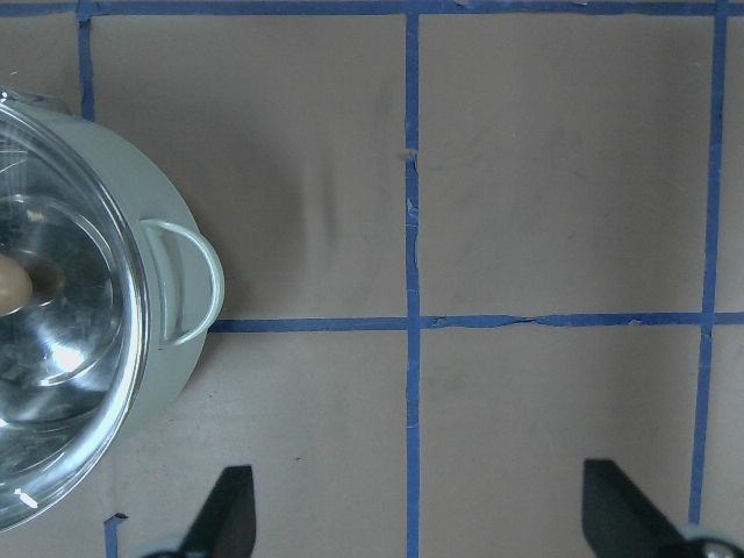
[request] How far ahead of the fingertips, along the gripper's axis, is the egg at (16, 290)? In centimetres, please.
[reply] about 18.3 centimetres
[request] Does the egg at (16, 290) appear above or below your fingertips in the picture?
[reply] above
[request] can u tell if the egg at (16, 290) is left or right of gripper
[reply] left
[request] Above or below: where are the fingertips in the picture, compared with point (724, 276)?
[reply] below
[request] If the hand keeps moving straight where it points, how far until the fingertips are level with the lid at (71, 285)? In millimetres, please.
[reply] about 218 millimetres
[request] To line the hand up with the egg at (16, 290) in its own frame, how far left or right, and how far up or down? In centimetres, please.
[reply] left: 23.9 centimetres; up: 3.5 centimetres
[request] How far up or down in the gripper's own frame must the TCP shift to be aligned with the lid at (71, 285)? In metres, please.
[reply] up: 0.034 metres
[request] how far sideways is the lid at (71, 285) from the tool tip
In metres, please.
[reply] left: 0.223 metres
